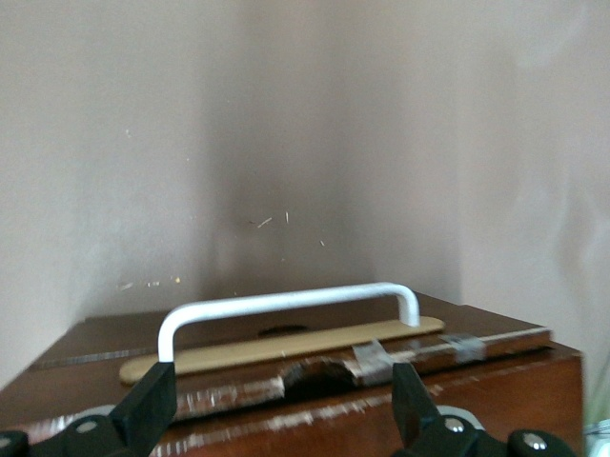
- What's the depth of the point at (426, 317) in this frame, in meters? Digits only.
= 0.276
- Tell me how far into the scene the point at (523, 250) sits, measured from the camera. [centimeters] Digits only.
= 48.0
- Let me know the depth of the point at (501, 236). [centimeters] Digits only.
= 46.8
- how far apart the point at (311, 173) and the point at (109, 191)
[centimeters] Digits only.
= 19.4
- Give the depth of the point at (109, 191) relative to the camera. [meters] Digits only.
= 0.333
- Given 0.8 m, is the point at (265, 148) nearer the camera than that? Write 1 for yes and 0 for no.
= 1
